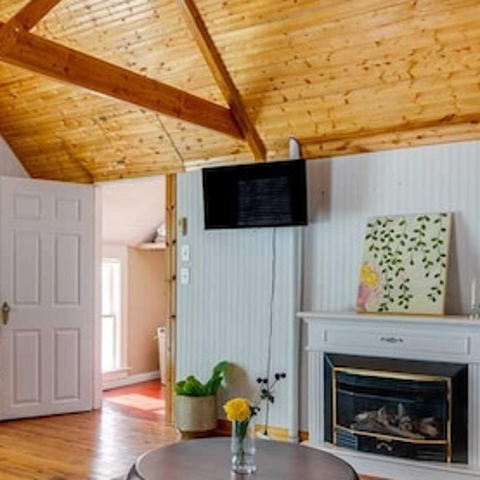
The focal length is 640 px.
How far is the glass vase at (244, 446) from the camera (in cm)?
289.6
